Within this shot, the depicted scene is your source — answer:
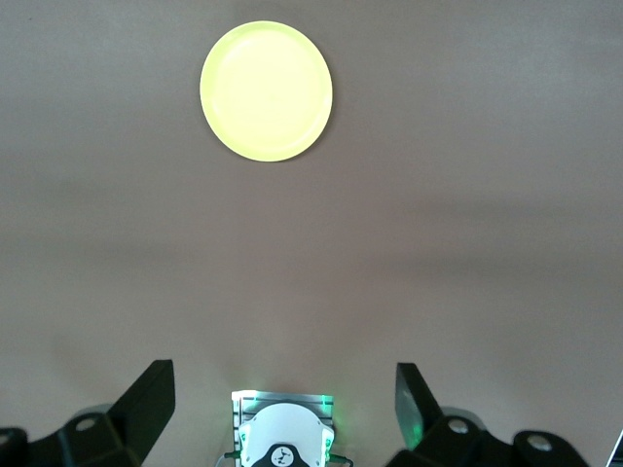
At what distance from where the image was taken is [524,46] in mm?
515

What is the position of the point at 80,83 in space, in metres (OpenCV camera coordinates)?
(-0.340, -0.221, 0.542)

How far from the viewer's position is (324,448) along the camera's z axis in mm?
699

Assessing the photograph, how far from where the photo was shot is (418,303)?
0.647 metres

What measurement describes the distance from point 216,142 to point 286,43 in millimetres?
173

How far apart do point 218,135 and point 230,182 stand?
7.4cm

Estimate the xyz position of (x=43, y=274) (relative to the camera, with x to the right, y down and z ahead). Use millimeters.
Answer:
(-467, 69, 644)

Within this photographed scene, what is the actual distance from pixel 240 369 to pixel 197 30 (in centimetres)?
56.5

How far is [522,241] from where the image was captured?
0.607 metres

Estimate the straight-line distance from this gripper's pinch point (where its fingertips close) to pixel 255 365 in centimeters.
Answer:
57.1

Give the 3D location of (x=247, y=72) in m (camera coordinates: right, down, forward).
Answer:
(-0.094, -0.230, 0.530)

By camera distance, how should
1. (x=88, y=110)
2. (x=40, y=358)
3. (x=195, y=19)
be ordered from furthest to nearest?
(x=40, y=358) → (x=88, y=110) → (x=195, y=19)

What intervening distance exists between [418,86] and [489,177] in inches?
6.98

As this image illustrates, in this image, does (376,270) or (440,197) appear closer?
(440,197)

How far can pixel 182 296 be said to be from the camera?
652mm

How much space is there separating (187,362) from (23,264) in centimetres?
32.7

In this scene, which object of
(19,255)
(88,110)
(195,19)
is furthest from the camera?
(19,255)

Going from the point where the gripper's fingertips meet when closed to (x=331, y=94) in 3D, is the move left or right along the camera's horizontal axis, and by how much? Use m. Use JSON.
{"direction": "right", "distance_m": 0.036}

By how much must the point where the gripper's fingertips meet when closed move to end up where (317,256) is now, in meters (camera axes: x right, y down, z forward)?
(0.017, -0.025, 0.459)

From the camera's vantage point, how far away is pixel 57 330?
681 mm

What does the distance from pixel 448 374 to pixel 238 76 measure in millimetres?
621

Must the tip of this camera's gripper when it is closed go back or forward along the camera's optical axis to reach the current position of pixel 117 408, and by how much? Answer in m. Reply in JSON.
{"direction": "back", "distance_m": 0.049}

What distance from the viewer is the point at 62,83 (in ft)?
1.781

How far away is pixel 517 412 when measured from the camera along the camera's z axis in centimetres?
71.9

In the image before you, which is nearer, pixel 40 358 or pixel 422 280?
pixel 422 280

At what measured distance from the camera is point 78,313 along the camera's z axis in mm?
669

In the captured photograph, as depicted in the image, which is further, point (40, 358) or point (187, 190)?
point (40, 358)
